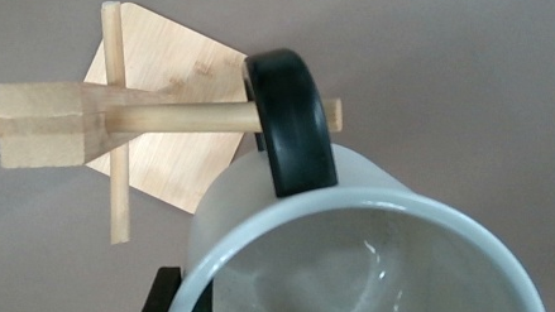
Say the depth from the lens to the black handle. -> about 0.12 m
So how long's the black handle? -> about 0.04 m
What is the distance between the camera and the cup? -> about 0.19 m
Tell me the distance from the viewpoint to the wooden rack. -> about 0.17 m
